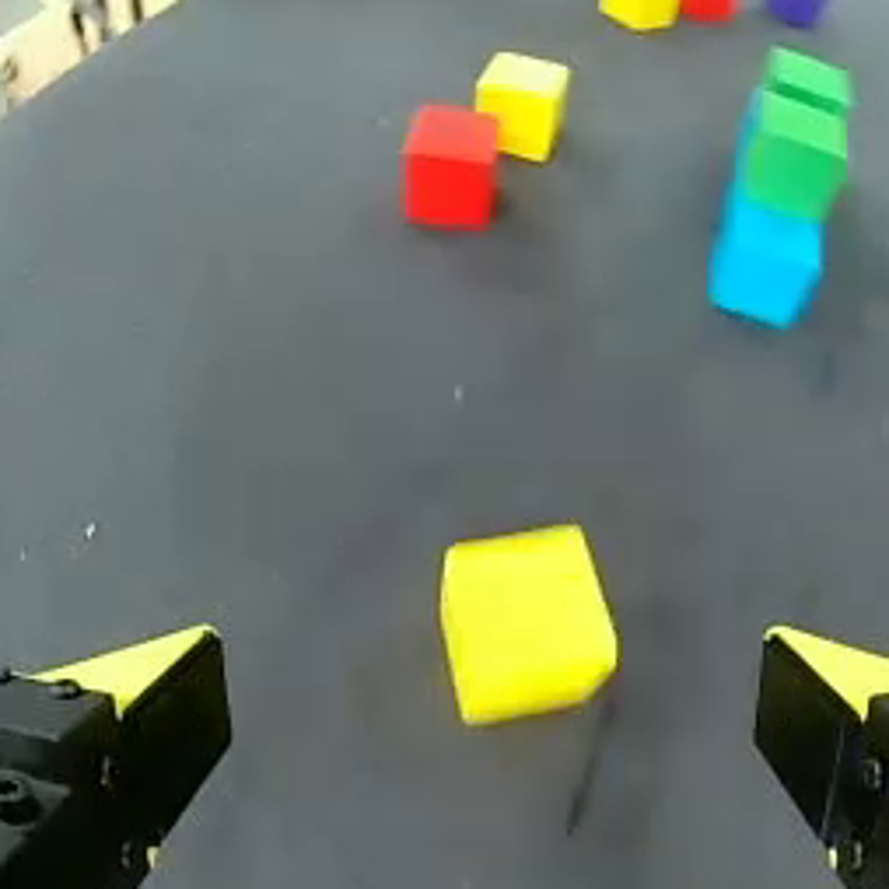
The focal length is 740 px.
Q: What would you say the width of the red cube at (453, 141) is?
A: 3.1 cm.
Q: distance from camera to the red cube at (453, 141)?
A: 24.0 cm.
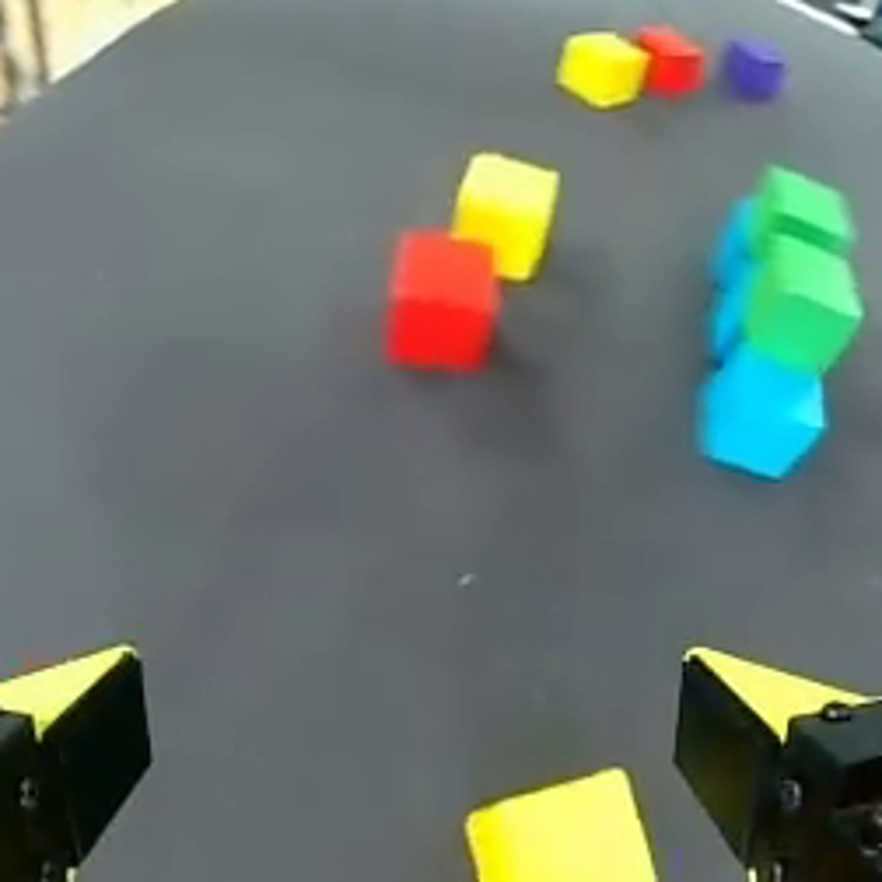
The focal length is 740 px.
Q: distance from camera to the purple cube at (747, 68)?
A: 40.9 cm.
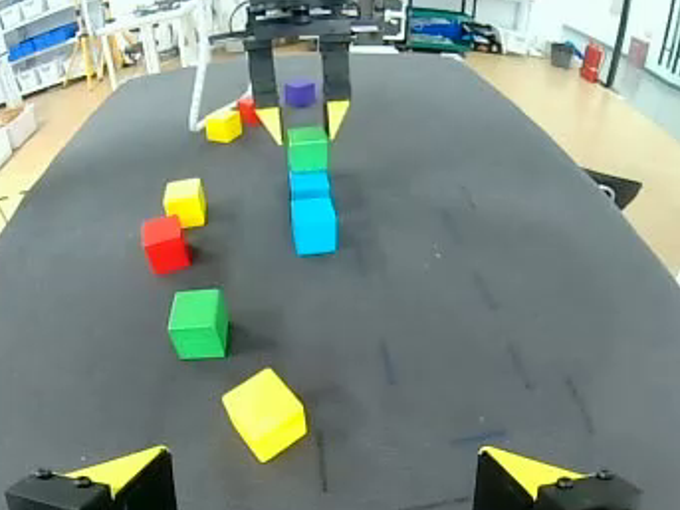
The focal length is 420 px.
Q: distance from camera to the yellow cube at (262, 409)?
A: 19.3 cm.
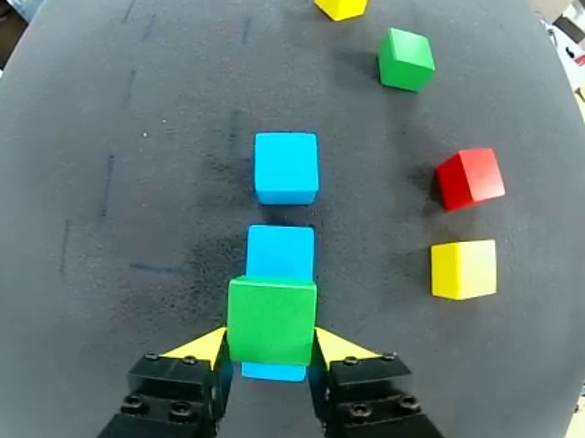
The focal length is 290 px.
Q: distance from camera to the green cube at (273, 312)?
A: 9.6 cm.
